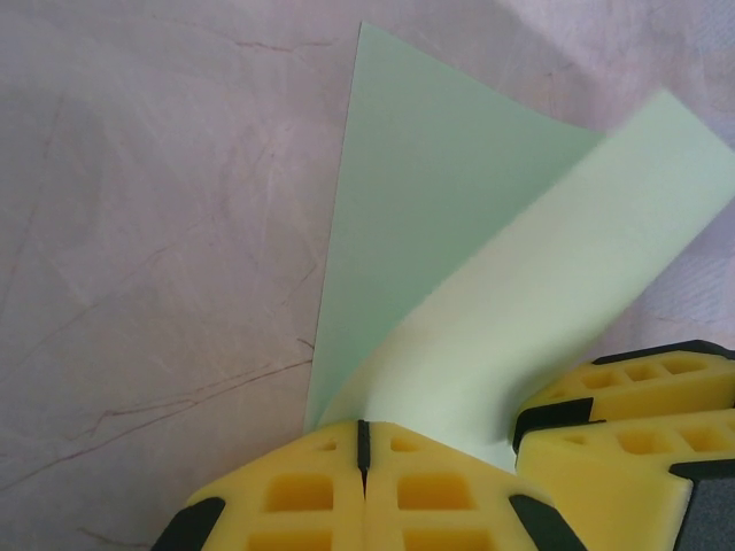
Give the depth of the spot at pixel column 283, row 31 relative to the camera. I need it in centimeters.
Approximately 6.9cm.
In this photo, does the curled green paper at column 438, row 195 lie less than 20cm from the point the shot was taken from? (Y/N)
Y.
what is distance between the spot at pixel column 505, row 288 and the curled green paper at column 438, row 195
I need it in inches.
About 1.4in, straight-line.
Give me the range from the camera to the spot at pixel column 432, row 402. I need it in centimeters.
It's about 10.7cm away.
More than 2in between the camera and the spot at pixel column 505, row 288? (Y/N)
Y.
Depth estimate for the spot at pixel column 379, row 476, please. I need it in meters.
Around 0.068m.
